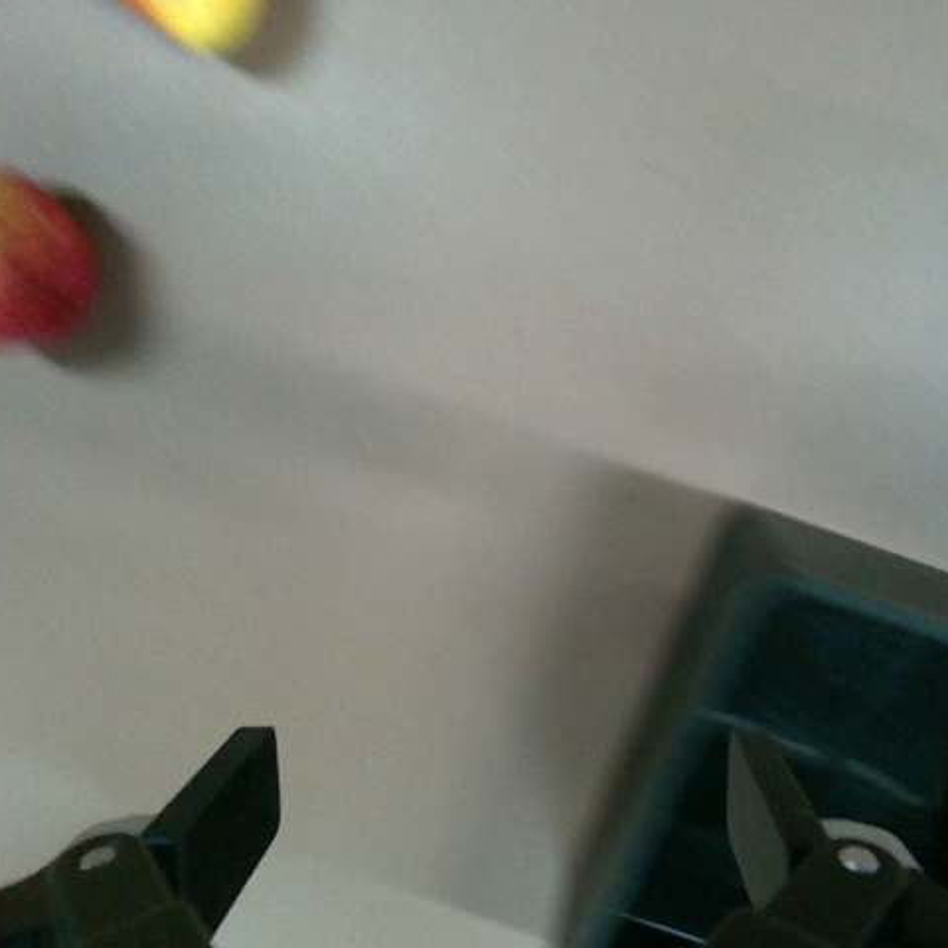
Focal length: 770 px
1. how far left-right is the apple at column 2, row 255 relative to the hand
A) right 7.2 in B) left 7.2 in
B
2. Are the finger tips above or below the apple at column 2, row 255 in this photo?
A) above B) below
B
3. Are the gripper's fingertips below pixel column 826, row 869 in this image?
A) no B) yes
A
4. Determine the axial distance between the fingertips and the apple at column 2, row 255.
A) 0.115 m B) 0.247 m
A
